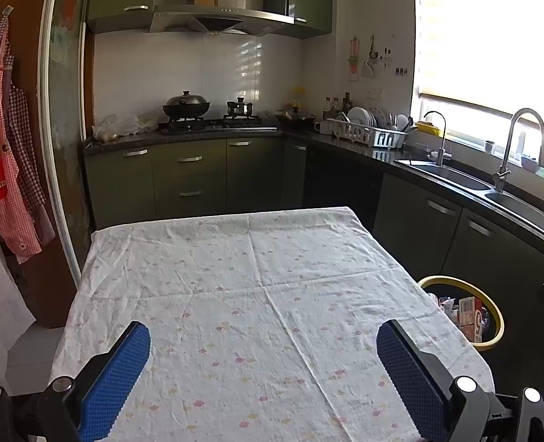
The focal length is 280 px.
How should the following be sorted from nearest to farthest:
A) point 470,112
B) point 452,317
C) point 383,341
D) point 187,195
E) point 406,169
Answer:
point 383,341
point 452,317
point 406,169
point 470,112
point 187,195

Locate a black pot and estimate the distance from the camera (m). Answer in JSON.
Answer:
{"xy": [186, 105], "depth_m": 1.607}

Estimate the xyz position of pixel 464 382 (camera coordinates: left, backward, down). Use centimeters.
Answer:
(-6.0, -6.0, 4.7)

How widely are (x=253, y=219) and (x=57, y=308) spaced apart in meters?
1.135

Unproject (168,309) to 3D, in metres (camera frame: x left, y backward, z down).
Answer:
(0.149, -0.372, 0.126)

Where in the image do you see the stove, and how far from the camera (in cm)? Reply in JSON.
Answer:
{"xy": [212, 124], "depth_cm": 179.2}

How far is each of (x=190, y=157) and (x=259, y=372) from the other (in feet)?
4.925

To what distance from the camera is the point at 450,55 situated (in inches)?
46.02

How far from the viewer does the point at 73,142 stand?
116.5 cm

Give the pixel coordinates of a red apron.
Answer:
(1, 167)

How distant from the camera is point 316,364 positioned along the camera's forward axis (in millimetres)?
302

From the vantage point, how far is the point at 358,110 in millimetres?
1648

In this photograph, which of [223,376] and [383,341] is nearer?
[383,341]

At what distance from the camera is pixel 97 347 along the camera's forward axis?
11.25 inches

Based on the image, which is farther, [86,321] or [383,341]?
[86,321]

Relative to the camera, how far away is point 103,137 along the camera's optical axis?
144.4cm

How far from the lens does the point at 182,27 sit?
1627 millimetres

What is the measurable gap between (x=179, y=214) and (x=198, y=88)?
99.0 centimetres

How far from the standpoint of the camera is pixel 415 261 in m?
1.016

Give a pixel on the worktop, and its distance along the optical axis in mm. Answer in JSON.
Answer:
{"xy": [263, 313], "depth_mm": 381}

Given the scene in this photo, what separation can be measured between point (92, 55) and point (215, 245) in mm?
1912
